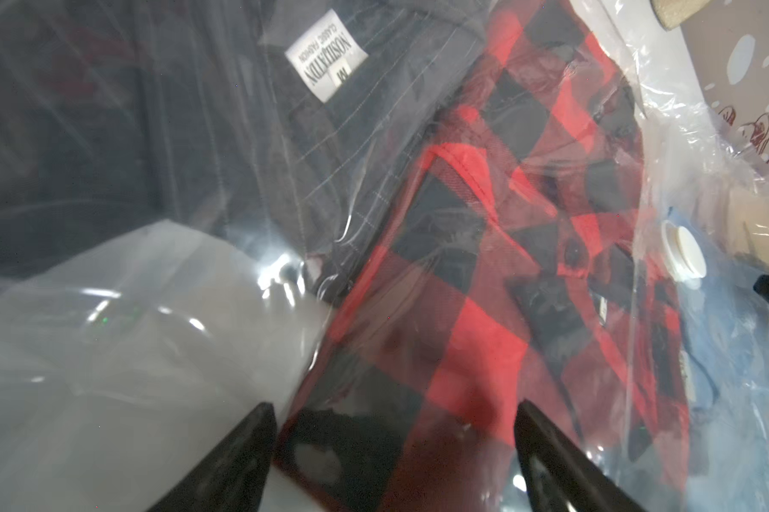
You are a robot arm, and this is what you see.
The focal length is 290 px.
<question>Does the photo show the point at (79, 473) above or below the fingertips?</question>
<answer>below</answer>
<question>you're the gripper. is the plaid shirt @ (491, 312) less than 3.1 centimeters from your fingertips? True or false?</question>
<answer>false</answer>
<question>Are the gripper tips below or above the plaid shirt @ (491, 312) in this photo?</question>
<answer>below</answer>
